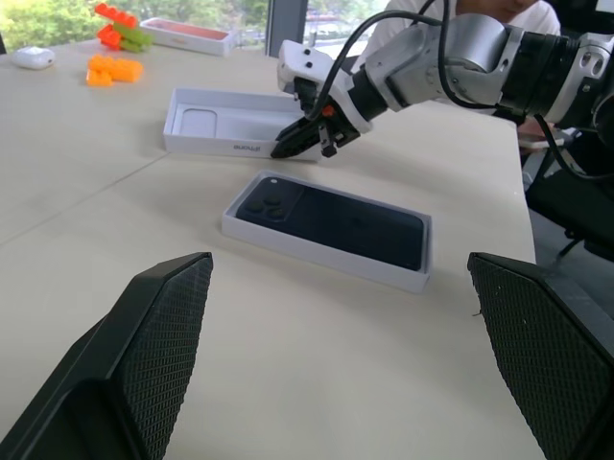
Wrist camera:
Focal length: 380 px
camera proximity the white box located at (317, 257) vs the lid located at (216, 122) = The white box.
pixel (392, 172) distance from viewpoint = 42 centimetres.
pixel (315, 172) depth from viewpoint = 40 centimetres.
relative depth pixel (291, 222) wrt pixel (169, 266) = 22 centimetres.
farther from viewpoint pixel (99, 76) vs pixel (117, 218) = Pixel (99, 76).
pixel (516, 331) distance from viewpoint = 8 centimetres.
